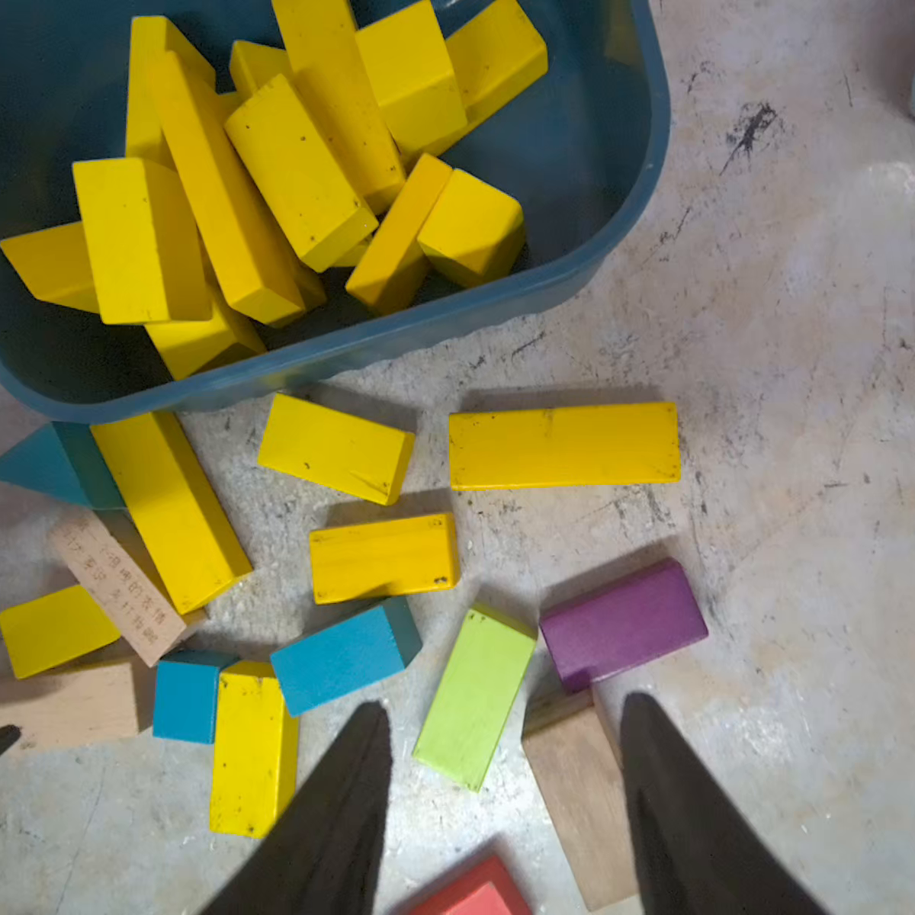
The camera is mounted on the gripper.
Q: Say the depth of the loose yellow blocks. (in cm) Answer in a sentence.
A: Looking through the camera, the loose yellow blocks is about 21 cm away.
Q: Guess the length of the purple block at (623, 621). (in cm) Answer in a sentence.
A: Judging from the image, the purple block at (623, 621) is about 6 cm long.
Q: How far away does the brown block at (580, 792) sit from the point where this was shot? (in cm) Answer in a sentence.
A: In this image, the depth of the brown block at (580, 792) is roughly 18 cm.
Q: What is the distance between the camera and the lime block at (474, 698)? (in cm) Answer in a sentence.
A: Along the camera's viewing axis, the lime block at (474, 698) is 20 cm out.
